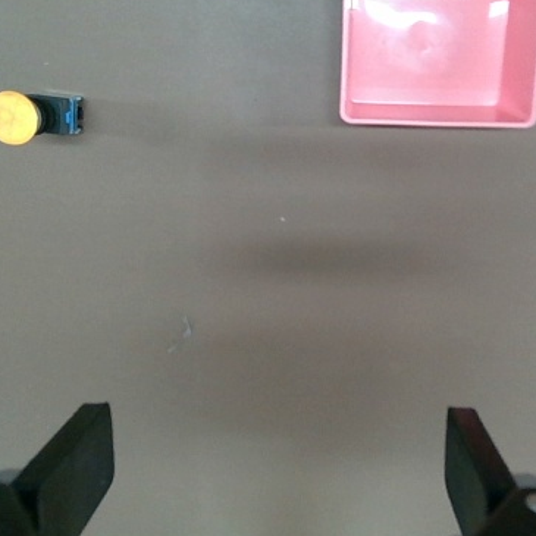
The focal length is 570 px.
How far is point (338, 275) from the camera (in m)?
0.53
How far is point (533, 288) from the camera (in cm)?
52.8
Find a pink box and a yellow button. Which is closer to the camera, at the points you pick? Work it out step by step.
Pink box: pixel (441, 43), depth ≈ 46.9 cm
Yellow button: pixel (13, 118), depth ≈ 40.8 cm
Comparison: 40.8 < 46.9
Closer to the camera: yellow button
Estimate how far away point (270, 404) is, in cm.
56.0
